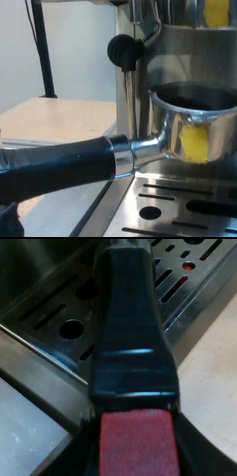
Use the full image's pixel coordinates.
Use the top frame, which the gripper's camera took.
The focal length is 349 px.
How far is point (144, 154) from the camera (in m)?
0.214
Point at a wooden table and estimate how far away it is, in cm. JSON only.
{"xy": [55, 117], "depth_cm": 67.5}
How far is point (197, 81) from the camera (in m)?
0.301
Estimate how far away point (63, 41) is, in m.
1.116
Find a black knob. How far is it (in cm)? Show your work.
Location: (124, 50)
Edge pixels: (115, 66), (133, 37)
Span in pixels = √((133 - 115)² + (66 - 37)²) = 34 px
Actual span ≈ 2.8 cm
Depth = focal length × actual span / span in pixels = 349 × 2.8 / 34 = 28.7 cm
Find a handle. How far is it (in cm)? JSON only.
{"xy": [49, 166], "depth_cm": 18.4}
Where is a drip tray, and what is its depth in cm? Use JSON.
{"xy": [192, 228], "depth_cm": 27.8}
